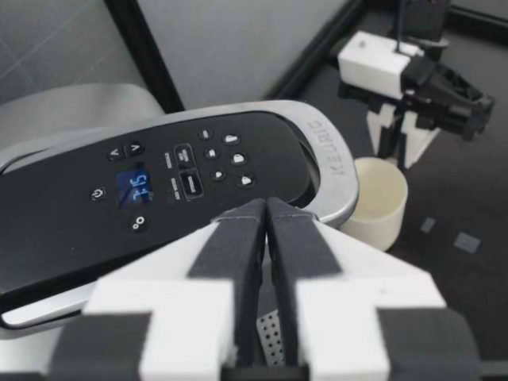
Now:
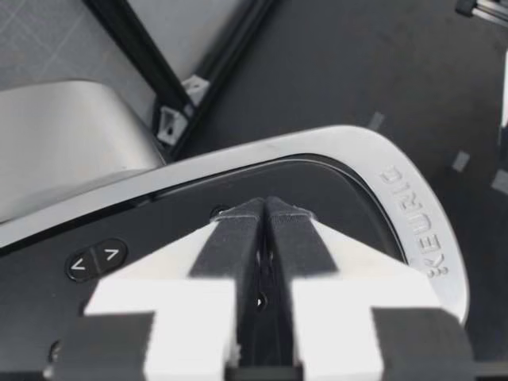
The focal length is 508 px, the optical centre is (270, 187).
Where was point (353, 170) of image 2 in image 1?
[290, 120]
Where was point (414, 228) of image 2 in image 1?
[325, 151]
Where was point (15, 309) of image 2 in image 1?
[71, 178]
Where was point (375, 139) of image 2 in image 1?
[306, 106]
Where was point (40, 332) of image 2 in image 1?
[84, 189]
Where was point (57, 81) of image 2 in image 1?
[116, 84]
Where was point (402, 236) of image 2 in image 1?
[317, 154]
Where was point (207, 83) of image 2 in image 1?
hidden
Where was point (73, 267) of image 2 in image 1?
[110, 156]
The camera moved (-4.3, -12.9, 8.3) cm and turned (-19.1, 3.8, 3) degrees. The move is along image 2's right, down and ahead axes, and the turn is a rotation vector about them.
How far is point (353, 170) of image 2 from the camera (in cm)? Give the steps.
In image 1: (290, 120)
Lens distortion: small
Corrected for the turn = (290, 120) rotated by (19.1, -3.8, -3) degrees = (248, -68)
Disparity in y = -68 − 170 = -238 px
Pixels from centre = -68 − 187 = -255 px
Depth = (focal length × move down − pixels from centre × move ahead) ÷ disparity = (508 × (-12.9) − (-255) × 8.3) ÷ (-238) = (-6553.2 − (-2116.5)) ÷ (-238) = -4436.7 ÷ (-238) = 18.6 cm
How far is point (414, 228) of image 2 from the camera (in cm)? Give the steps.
In image 1: (325, 151)
Lens distortion: small
Corrected for the turn = (325, 151) rotated by (19.1, -3.8, -3) degrees = (287, -32)
Disparity in y = -32 − 228 = -260 px
Pixels from centre = -32 − 187 = -219 px
Depth = (focal length × move down − pixels from centre × move ahead) ÷ disparity = (508 × (-12.9) − (-219) × 8.3) ÷ (-260) = (-6553.2 − (-1817.7)) ÷ (-260) = -4735.5 ÷ (-260) = 18.2 cm
